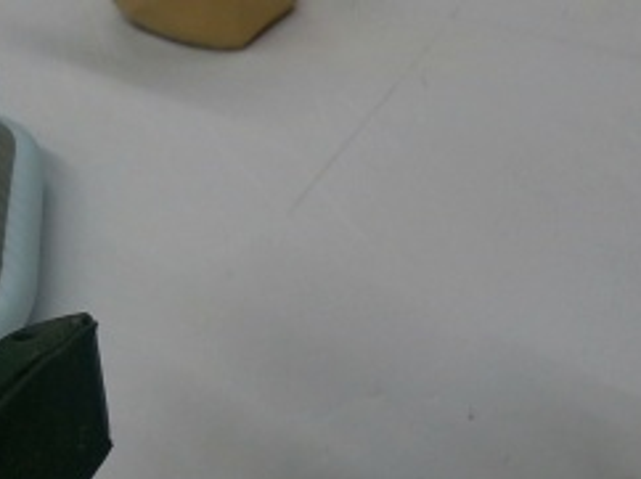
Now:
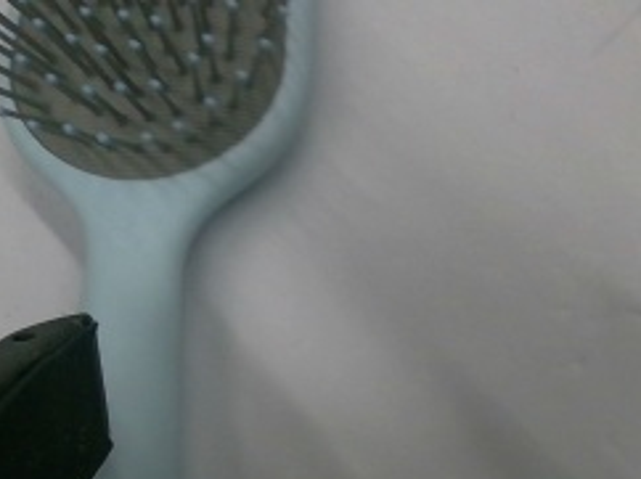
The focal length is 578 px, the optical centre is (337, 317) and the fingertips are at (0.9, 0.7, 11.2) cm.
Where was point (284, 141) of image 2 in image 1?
[1, 328]
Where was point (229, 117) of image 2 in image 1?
out of view
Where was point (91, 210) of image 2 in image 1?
out of view
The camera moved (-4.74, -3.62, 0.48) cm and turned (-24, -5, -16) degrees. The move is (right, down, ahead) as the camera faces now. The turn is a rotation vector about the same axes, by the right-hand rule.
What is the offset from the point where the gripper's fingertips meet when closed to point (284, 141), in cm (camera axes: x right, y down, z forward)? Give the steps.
Match in image 1: (1, 328)
Lens distortion: small
Corrected for the turn = (1, 328) rotated by (24, 5, 16) degrees = (76, -16)
Shift in x = 76 − 284 = -208 px
Pixels from centre = 76 − 337 = -261 px
Depth = (focal length × move right − pixels from centre × move ahead) ÷ shift = (578 × (-4.74) − (-261) × 0.48) ÷ (-208) = (-2739.72 − (-125.28)) ÷ (-208) = -2614.44 ÷ (-208) = 12.6 cm
Right of the camera = (x − centre x) × depth ÷ focal length = (284 − 337) × 12.6 ÷ 578 = -1.2 cm
Down from the camera = (y − centre y) × depth ÷ focal length = (141 − 317) × 12.6 ÷ 578 = -3.8 cm
Offset = (right, down, depth) − fingertips = (-1.2, -3.8, 12.6) − (0.9, 0.7, 11.2) = (-2.1, -4.5, 1.4) cm
Is that point where the fingertips would close? no
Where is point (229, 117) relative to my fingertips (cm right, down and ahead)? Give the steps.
Match in image 1: out of view, so can't triangulate
Depth by eye ≈ 12.0 cm
Right of the camera = (x − centre x) × depth ÷ focal length = (229 − 337) × 12.0 ÷ 578 = -2.2 cm
Down from the camera = (y − centre y) × depth ÷ focal length = (117 − 317) × 12.0 ÷ 578 = -4.2 cm
Offset = (right, down, depth) − fingertips = (-2.2, -4.2, 12.0) − (0.9, 0.7, 11.2) = (-3.1, -4.9, 0.8) cm
Is that point where the fingertips would close? no
